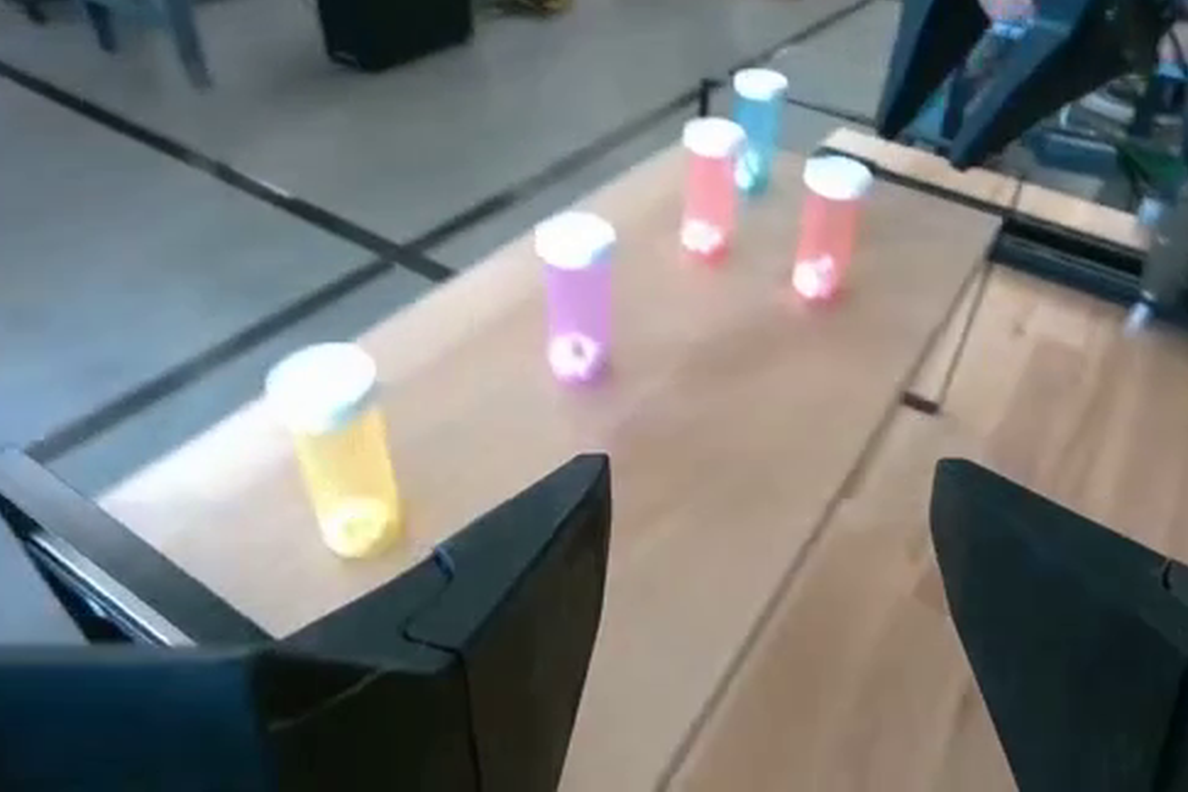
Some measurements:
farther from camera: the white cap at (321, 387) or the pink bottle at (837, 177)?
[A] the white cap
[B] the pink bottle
[B]
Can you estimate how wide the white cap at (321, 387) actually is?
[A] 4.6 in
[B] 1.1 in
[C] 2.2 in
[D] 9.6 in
[B]
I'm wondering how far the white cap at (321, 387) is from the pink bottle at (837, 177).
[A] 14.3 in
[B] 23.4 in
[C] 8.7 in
[C]
